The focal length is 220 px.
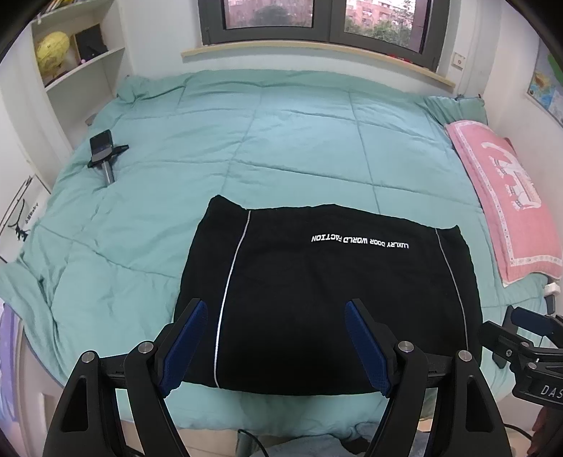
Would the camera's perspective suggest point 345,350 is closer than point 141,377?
No

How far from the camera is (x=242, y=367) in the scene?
9.20 inches

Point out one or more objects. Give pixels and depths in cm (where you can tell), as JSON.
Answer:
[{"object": "teal quilt", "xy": [246, 139], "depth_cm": 60.9}, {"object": "small black stand", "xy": [102, 150], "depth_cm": 51.8}, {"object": "black garment", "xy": [326, 294], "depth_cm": 27.5}, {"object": "pink patterned pillow", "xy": [505, 204]}]

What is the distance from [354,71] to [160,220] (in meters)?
1.00

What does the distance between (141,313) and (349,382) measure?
1.171 feet

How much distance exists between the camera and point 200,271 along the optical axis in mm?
303

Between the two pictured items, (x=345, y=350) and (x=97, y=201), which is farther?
(x=97, y=201)

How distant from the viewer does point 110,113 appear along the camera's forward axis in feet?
2.26

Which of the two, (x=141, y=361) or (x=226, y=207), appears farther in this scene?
(x=226, y=207)

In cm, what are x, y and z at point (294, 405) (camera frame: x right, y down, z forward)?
(2.0, 25.6, 24.5)

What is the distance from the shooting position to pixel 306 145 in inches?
23.68

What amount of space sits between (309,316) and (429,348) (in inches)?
7.59

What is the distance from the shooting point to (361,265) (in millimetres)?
299

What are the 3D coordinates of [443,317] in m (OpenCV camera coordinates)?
(0.254, 0.134, 0.256)

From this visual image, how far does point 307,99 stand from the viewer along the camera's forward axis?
0.76 m

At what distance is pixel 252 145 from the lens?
593 mm

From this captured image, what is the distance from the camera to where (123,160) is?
1.905 feet

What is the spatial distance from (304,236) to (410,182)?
0.41 metres
